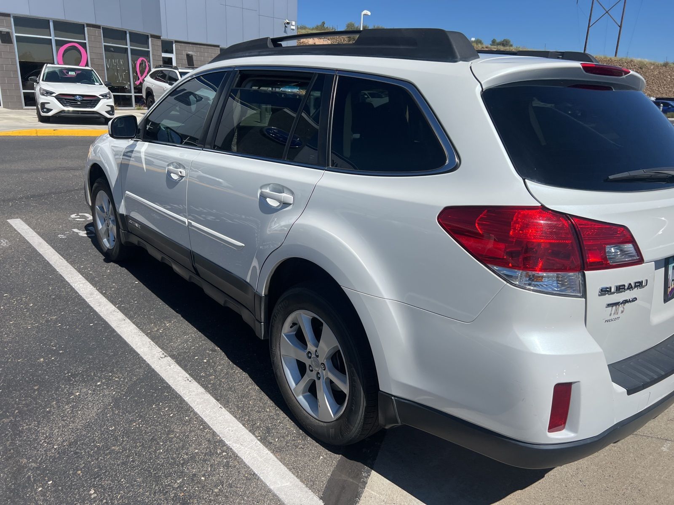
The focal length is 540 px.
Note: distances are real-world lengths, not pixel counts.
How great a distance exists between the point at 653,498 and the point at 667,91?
6668 cm

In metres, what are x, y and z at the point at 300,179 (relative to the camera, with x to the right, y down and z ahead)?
(-0.18, -0.35, 2.61)

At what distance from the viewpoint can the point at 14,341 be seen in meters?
3.58

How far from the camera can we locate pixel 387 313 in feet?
7.07

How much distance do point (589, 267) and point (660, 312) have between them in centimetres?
55

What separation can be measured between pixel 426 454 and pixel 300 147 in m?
1.67

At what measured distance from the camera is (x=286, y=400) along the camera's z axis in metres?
2.86

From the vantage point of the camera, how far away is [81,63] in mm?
20609

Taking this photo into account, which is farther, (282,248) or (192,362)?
(192,362)

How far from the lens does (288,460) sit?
2.60 metres

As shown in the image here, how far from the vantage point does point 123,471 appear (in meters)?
2.47

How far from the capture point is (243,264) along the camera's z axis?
9.88ft

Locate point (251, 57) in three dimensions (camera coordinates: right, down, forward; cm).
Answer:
(-52, -119, 332)

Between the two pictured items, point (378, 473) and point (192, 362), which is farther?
point (192, 362)

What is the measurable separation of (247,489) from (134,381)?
1.15 m

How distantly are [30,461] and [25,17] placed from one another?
21.0 metres

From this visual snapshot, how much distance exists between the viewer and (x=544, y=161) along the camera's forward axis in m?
1.96

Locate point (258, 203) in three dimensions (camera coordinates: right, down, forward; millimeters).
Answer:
(-407, -252, 2816)

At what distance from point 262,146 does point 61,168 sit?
25.9 ft

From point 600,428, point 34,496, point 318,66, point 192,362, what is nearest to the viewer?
point 600,428

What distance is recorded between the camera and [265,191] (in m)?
2.76

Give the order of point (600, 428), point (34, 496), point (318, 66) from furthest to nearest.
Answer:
point (318, 66) → point (34, 496) → point (600, 428)
